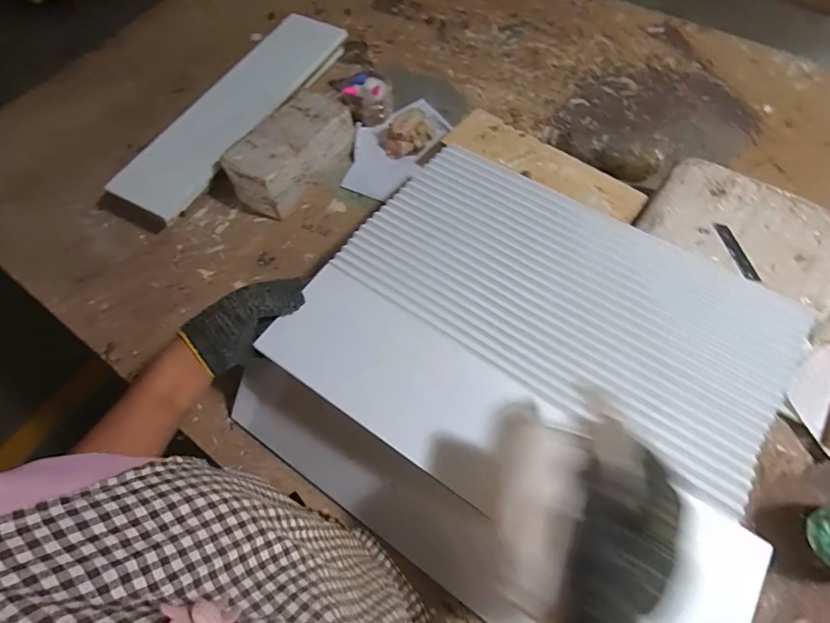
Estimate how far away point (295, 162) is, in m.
0.756
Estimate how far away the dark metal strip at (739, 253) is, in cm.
61.9
